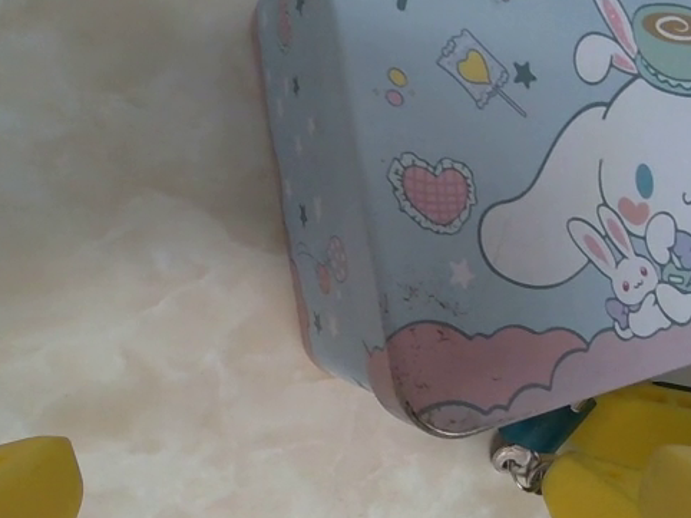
> Give me the range from the camera to the tin @ (509, 131). I need it in mm.
120
> how far between the tin @ (509, 131) and point (281, 52)
I need it in mm.
68
> What's the z-distance of point (98, 429) from the camera? I need it in mm.
159
